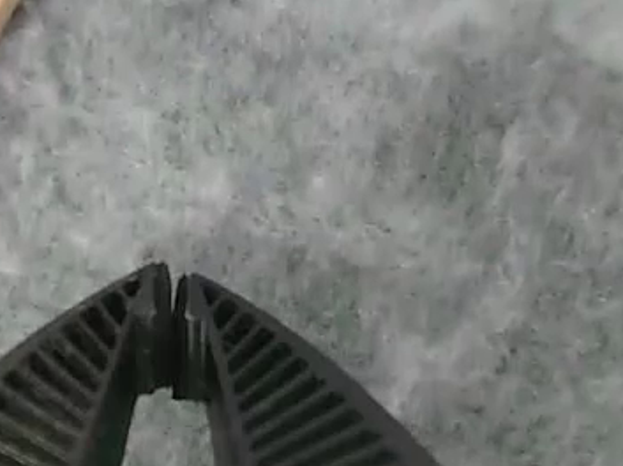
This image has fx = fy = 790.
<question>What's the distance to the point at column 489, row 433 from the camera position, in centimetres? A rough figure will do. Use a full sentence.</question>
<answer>The estimated depth of the point at column 489, row 433 from the camera is 15 centimetres.</answer>
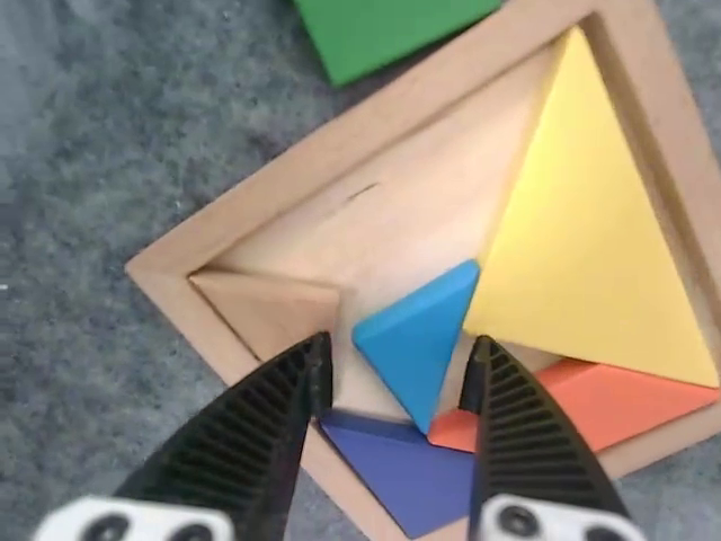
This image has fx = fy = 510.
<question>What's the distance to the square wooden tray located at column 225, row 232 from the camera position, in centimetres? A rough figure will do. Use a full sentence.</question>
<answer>The estimated depth of the square wooden tray located at column 225, row 232 from the camera is 12 centimetres.</answer>
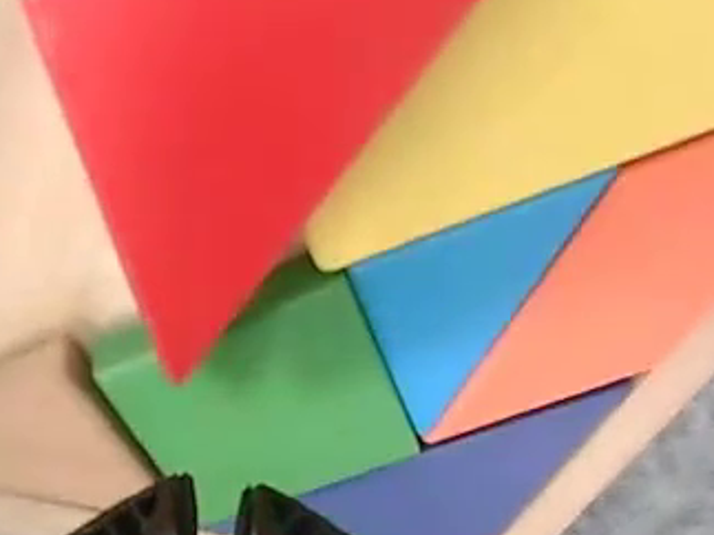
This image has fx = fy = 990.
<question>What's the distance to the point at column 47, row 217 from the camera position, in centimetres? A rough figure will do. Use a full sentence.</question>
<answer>The estimated depth of the point at column 47, row 217 from the camera is 12 centimetres.</answer>
